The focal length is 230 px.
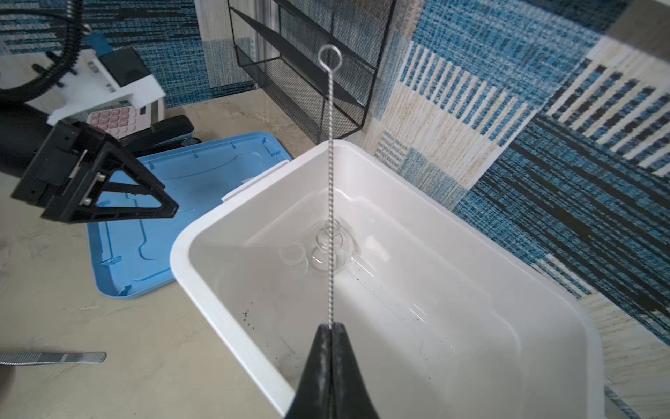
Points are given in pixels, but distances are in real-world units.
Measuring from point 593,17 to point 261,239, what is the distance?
1.374 feet

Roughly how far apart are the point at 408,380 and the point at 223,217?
303 mm

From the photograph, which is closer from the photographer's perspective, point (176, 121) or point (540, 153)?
point (540, 153)

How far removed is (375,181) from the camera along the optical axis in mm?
304

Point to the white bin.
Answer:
(236, 290)

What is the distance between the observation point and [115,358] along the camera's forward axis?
10.78 inches

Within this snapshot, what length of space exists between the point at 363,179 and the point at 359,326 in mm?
197

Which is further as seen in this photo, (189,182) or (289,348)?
(189,182)

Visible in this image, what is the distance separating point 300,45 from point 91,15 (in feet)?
1.30

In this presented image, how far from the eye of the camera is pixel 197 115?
0.56 meters

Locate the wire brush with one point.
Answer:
(330, 182)

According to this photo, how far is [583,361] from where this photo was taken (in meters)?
0.20

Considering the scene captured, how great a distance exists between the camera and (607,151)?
0.907ft

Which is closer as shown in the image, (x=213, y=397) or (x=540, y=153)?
(x=213, y=397)

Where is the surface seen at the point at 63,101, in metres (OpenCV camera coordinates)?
(-0.237, -0.087, 0.208)

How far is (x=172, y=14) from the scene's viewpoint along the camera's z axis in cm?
51.6

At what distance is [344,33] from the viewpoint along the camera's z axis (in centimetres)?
47.7

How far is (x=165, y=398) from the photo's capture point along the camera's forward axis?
262 millimetres

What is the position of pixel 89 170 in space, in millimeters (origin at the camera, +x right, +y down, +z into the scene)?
(-190, -27, 184)
